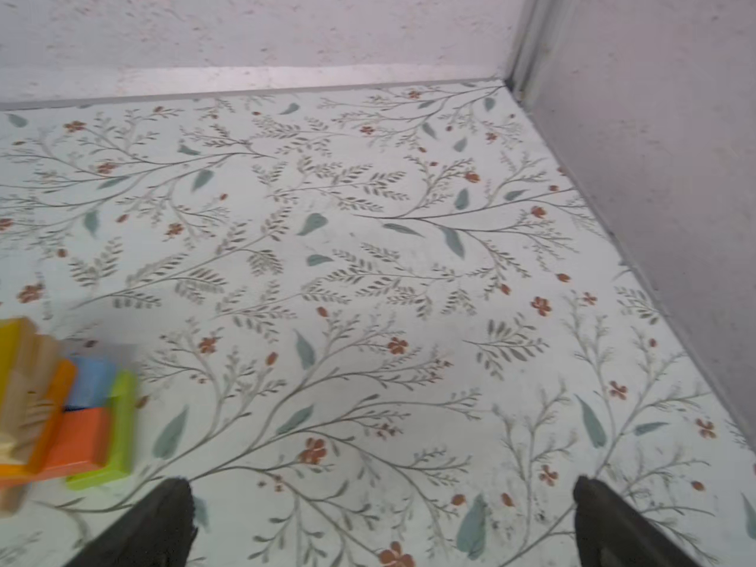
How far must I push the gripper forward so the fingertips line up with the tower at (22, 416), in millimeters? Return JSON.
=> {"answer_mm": 86}
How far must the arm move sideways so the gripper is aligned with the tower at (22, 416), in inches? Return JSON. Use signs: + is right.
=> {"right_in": -7.0}
